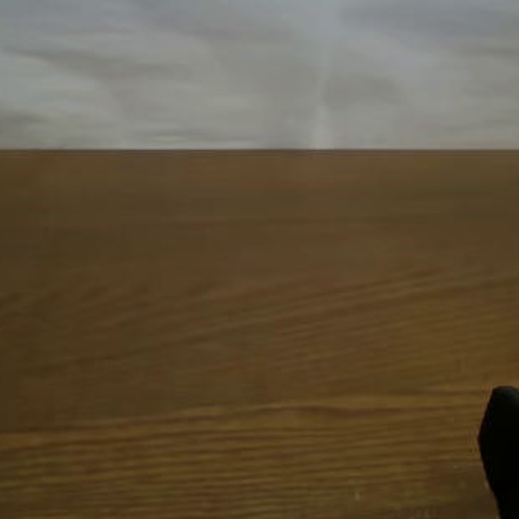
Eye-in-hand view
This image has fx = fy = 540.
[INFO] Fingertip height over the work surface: 18 cm
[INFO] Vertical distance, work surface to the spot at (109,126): 3 cm
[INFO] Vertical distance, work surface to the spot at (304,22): 15 cm
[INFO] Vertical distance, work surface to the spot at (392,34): 15 cm
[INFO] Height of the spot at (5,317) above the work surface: 0 cm
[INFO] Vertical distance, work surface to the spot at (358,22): 16 cm
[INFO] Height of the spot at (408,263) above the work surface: 0 cm
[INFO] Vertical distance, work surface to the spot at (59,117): 4 cm
